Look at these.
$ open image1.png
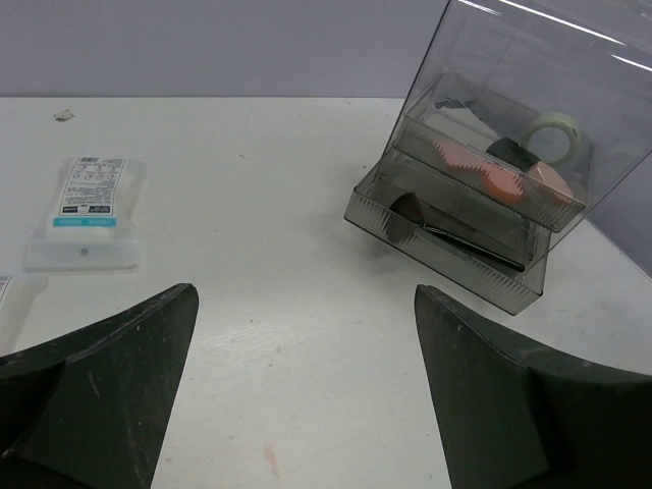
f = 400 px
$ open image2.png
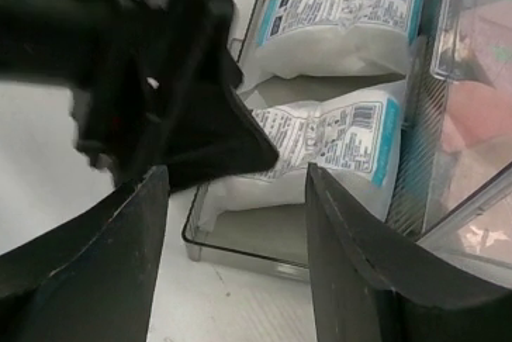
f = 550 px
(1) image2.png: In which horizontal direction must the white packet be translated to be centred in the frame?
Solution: left
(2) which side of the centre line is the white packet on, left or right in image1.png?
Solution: left
